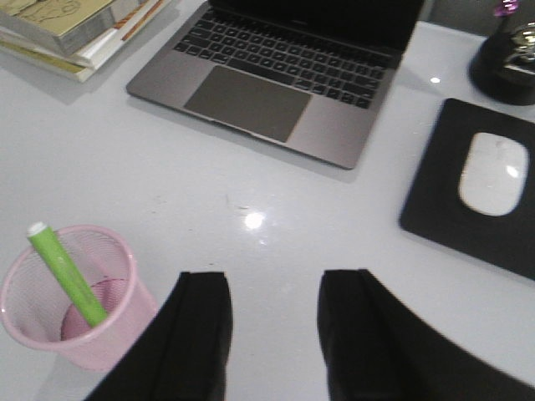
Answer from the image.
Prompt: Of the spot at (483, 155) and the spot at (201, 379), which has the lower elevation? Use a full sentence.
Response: The one that's lower is the spot at (483, 155).

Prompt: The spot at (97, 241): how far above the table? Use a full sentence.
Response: Relative to the table, the height of the spot at (97, 241) is 85 mm.

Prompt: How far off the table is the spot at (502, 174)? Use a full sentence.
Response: Measured up from the table, the spot at (502, 174) is at 25 mm.

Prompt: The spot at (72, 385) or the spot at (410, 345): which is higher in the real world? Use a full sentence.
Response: Of the spot at (72, 385) and the spot at (410, 345), the spot at (410, 345) is higher.

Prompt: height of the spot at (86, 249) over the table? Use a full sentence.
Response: The spot at (86, 249) is 73 mm above the table.

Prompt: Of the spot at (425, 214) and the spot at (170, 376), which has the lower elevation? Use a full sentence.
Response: Of the spot at (425, 214) and the spot at (170, 376), the spot at (425, 214) is lower.

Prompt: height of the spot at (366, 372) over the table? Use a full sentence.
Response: Relative to the table, the height of the spot at (366, 372) is 291 mm.

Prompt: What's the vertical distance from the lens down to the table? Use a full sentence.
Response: The lens's height over the table is 372 mm.

